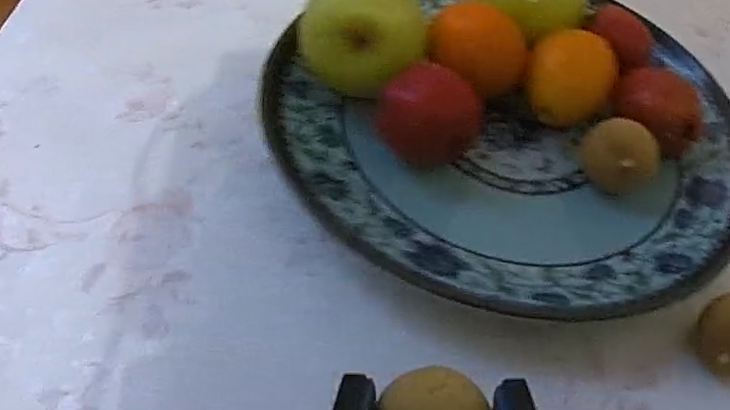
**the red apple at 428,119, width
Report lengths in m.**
0.031 metres

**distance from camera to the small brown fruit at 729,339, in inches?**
5.9 inches

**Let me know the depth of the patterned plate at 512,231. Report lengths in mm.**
175 millimetres

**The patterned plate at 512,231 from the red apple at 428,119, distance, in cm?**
4.2 centimetres

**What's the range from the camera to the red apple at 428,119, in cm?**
16.7 centimetres

